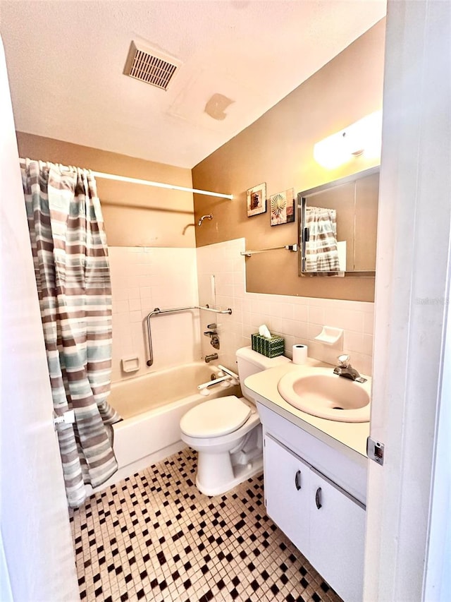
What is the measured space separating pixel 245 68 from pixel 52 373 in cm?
191

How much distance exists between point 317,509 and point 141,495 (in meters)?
1.18

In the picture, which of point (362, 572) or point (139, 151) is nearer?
point (362, 572)

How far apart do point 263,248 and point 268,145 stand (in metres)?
0.68

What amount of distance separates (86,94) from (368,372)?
7.20ft

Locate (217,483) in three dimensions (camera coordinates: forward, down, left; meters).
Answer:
(1.55, 1.19, 0.05)

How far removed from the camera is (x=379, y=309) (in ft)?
1.54

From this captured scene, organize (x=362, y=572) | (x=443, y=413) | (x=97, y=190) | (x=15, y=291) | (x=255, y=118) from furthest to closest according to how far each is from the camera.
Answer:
(x=97, y=190) → (x=255, y=118) → (x=362, y=572) → (x=15, y=291) → (x=443, y=413)

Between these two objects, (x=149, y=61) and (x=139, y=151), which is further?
(x=139, y=151)

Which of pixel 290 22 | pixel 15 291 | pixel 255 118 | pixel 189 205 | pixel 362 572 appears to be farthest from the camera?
pixel 189 205

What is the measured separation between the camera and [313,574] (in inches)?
42.7

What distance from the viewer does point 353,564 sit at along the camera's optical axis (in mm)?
841

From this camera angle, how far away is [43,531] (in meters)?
0.53

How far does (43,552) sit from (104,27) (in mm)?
1795

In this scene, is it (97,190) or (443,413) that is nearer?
(443,413)

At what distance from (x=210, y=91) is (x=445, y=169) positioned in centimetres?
152

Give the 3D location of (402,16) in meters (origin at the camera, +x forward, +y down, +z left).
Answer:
(0.38, -0.46, -0.29)

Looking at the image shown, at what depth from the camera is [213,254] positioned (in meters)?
2.25

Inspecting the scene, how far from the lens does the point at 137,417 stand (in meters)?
1.73

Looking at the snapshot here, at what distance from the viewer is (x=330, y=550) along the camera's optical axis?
913mm

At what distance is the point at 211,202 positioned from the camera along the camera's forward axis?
86.7 inches

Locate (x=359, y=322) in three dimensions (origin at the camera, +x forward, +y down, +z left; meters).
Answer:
(1.20, 0.11, -0.68)

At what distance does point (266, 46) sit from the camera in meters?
1.12
